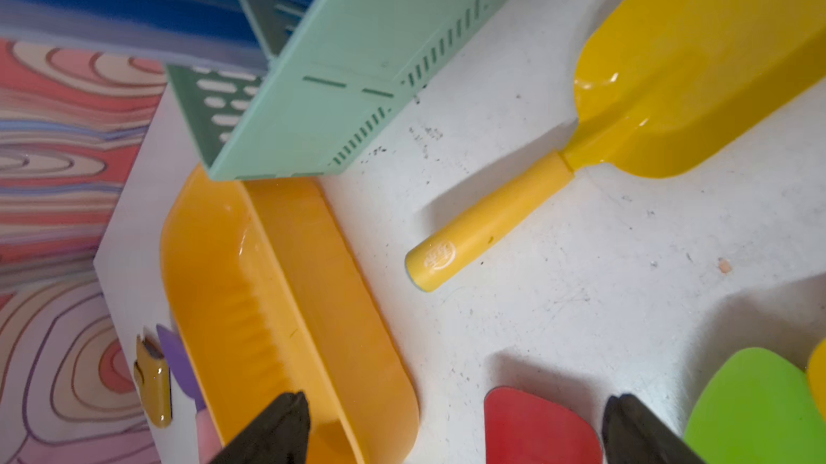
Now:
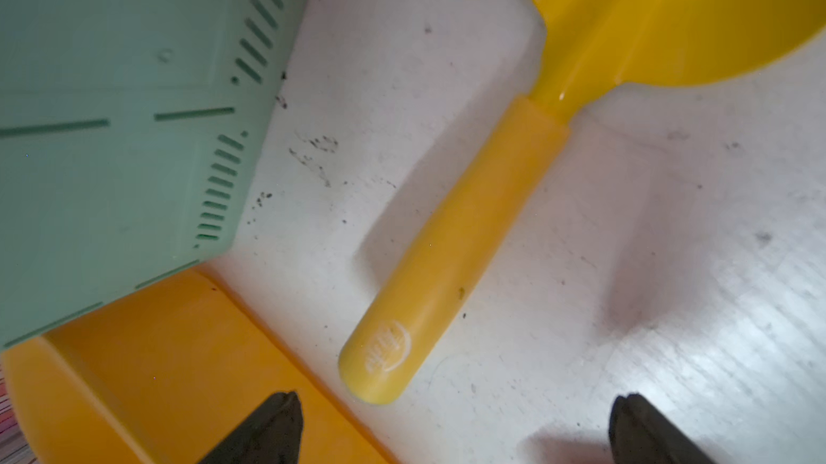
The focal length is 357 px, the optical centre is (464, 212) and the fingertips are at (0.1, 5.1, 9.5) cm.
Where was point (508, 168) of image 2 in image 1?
[538, 183]
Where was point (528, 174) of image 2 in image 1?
[546, 189]
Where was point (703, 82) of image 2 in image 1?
[644, 176]
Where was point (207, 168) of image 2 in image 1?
[362, 122]
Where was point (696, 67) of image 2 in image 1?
[642, 167]
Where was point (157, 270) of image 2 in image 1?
[307, 169]
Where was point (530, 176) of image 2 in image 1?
[547, 191]
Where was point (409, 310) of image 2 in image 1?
[460, 239]
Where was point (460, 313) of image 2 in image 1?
[482, 257]
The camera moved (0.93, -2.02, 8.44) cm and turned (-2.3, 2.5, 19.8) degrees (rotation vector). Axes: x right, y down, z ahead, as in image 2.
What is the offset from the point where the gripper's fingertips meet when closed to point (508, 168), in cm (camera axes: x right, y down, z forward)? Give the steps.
Match in image 1: (538, 183)
Lens distortion: small
Without the rotation = (538, 183) rotated by (2.3, -2.5, -19.8) degrees = (506, 148)
Parallax in y = 148 − 168 = -20 px
Pixels from centre = 148 − 212 = -64 px
Depth = (focal length × move down − pixels from centre × move ahead) ÷ parallax = (357 × (-2.02) − (-64) × 8.44) ÷ (-20) = (-721.14 − (-540.16)) ÷ (-20) = -180.98 ÷ (-20) = 9.0 cm
Right of the camera = (x − centre x) × depth ÷ focal length = (508 − 464) × 9.0 ÷ 357 = 1.1 cm
Down from the camera = (y − centre y) × depth ÷ focal length = (168 − 212) × 9.0 ÷ 357 = -1.1 cm
Offset = (right, down, depth) − fingertips = (1.1, -1.1, 9.0) − (0.1, 5.1, 9.5) = (1.0, -6.2, -0.5) cm
Between the fingers? no
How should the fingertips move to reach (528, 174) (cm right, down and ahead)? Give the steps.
Match in image 1: (546, 189)
Lens distortion: small
Without the rotation = (546, 189) rotated by (2.3, -2.5, -19.8) degrees = (515, 151)
Parallax in y = 151 − 174 = -23 px
Pixels from centre = 151 − 212 = -61 px
Depth = (focal length × move down − pixels from centre × move ahead) ÷ parallax = (357 × (-2.02) − (-61) × 8.44) ÷ (-23) = (-721.14 − (-514.84)) ÷ (-23) = -206.3 ÷ (-23) = 9.0 cm
Right of the camera = (x − centre x) × depth ÷ focal length = (528 − 464) × 9.0 ÷ 357 = 1.6 cm
Down from the camera = (y − centre y) × depth ÷ focal length = (174 − 212) × 9.0 ÷ 357 = -1.0 cm
Offset = (right, down, depth) − fingertips = (1.6, -1.0, 9.0) − (0.1, 5.1, 9.5) = (1.5, -6.1, -0.5) cm
Between the fingers? no
